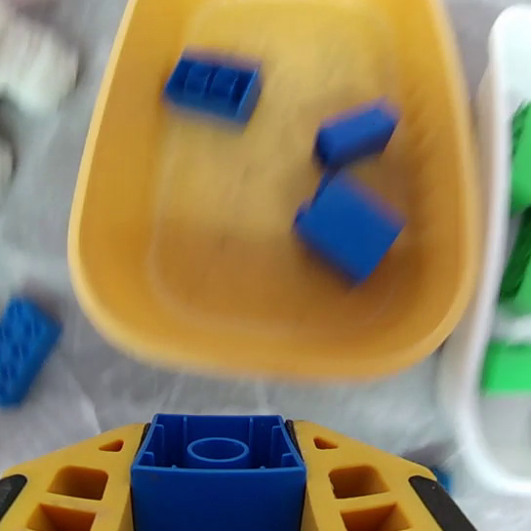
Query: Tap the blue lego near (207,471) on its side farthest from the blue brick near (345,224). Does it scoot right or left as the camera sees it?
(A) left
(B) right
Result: (B) right
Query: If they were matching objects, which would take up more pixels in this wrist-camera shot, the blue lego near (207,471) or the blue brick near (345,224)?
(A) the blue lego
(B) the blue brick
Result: (A) the blue lego
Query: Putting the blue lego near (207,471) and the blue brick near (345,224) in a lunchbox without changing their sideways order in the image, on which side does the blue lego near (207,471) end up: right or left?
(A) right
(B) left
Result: (B) left
